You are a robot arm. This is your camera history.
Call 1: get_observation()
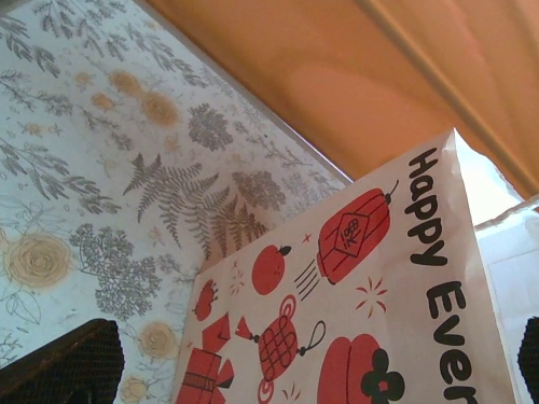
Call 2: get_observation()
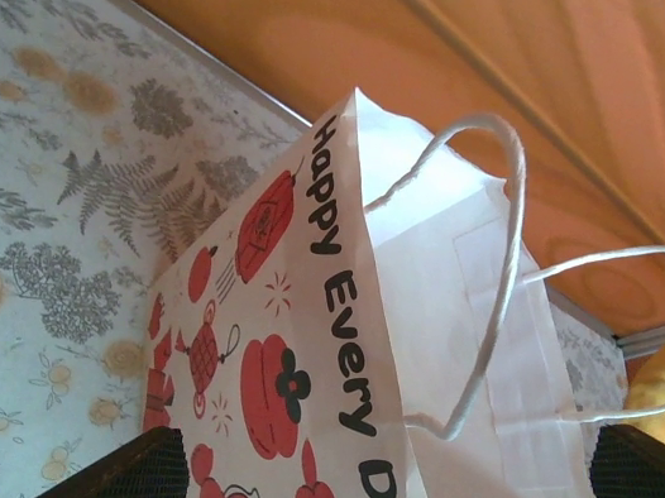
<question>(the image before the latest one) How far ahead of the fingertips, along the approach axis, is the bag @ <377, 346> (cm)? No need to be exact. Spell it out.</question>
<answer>Seven centimetres.</answer>
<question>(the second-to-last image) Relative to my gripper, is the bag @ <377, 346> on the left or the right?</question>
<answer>Right.</answer>
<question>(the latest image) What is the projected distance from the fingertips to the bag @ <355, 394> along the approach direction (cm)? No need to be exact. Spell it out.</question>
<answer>Seven centimetres.</answer>
